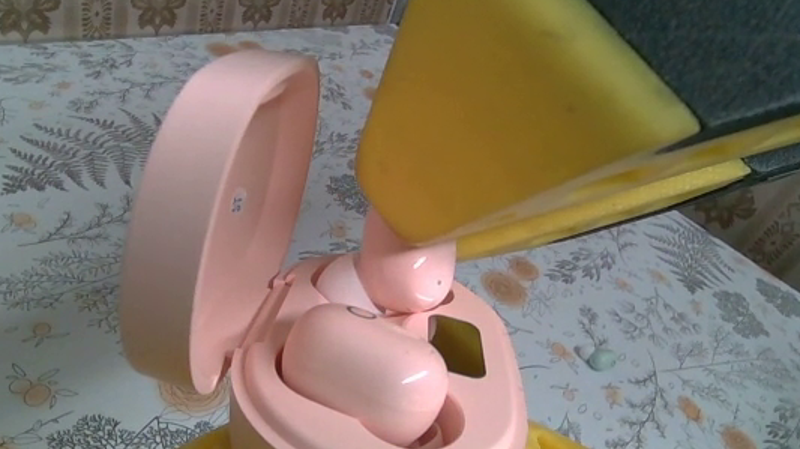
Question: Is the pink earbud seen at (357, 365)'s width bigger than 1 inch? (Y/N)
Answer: N

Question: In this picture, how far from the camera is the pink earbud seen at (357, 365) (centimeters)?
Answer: 7.2

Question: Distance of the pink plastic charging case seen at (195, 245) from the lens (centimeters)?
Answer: 7.5

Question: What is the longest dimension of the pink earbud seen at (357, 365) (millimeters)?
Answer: 22

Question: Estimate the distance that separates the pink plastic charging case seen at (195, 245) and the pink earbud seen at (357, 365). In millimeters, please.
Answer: 26

